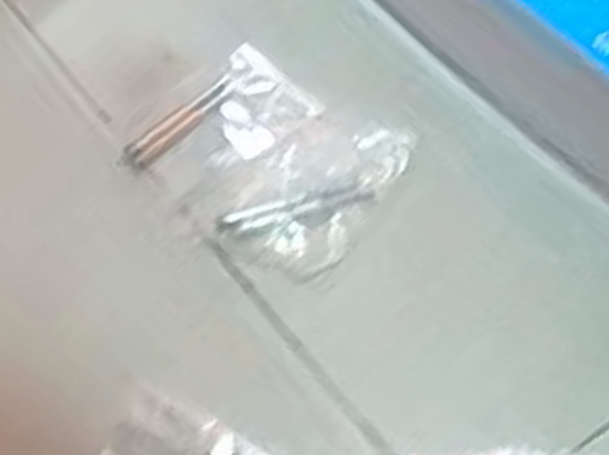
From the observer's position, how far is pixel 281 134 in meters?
0.519

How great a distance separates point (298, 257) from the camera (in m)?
0.478

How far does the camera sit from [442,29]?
1.761ft

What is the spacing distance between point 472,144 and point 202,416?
180 mm

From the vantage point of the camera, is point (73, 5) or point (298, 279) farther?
point (73, 5)

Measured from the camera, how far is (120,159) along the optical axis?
513 millimetres

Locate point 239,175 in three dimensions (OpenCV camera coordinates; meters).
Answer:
(-0.027, -0.022, 0.500)

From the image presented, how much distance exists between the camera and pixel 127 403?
43.6 cm

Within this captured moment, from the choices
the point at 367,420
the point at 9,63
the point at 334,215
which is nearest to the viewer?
the point at 367,420

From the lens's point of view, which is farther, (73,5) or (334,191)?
(73,5)

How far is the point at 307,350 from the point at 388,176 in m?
0.085

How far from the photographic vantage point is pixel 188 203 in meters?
0.496

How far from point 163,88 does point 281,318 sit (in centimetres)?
12.7

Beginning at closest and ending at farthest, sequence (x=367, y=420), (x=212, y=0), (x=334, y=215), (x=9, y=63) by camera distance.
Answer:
(x=367, y=420)
(x=334, y=215)
(x=9, y=63)
(x=212, y=0)

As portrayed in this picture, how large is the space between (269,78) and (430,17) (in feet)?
0.255

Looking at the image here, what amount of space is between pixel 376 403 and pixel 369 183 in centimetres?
9.8

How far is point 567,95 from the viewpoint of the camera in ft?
1.613

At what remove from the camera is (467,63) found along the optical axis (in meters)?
0.530

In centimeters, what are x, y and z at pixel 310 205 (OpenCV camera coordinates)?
(0.2, -0.9, 49.1)

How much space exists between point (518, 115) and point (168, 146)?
0.150m

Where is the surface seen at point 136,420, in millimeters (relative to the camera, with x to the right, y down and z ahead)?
(-60, 68, 432)

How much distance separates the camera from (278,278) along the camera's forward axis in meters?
0.477

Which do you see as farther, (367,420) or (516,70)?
(516,70)
